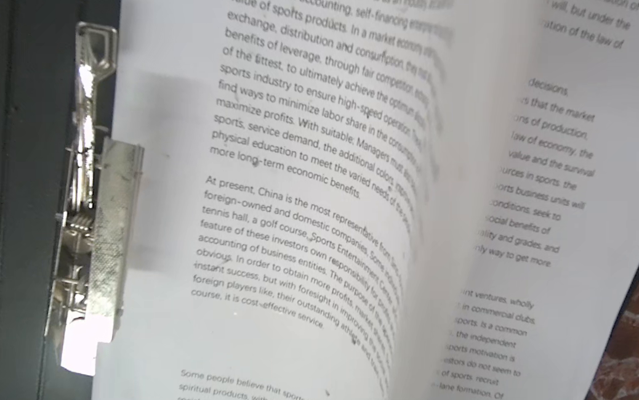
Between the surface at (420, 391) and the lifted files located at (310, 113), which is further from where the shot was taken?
surface at (420, 391)
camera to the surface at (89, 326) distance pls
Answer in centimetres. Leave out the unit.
15.7
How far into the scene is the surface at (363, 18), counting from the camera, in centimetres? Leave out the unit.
14.4
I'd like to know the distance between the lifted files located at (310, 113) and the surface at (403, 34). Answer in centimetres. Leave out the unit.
4.2
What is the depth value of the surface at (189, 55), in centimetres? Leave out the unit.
15.1
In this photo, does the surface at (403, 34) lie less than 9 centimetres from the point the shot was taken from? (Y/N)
N.
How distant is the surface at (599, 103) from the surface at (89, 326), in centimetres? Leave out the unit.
20.1
